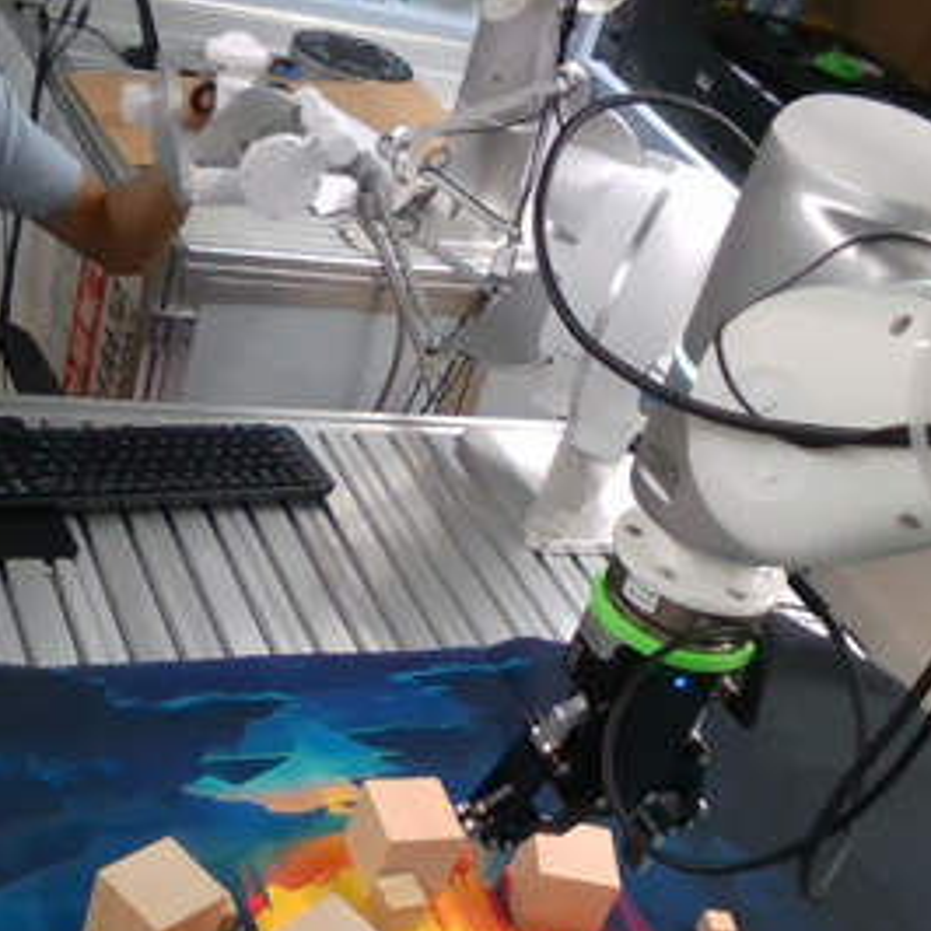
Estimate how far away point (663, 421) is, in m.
0.741
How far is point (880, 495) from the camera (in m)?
0.524
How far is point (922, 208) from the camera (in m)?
0.616
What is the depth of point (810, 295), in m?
0.545
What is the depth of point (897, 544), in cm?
53.9
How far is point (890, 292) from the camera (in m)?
0.537
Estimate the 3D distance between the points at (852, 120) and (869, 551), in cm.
19.5
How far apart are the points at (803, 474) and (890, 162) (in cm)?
16.6
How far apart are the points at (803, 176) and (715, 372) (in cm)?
13.5
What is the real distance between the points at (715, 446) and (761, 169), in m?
0.171
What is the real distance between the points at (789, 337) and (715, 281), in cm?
17.3
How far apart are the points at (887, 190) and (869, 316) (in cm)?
12.4
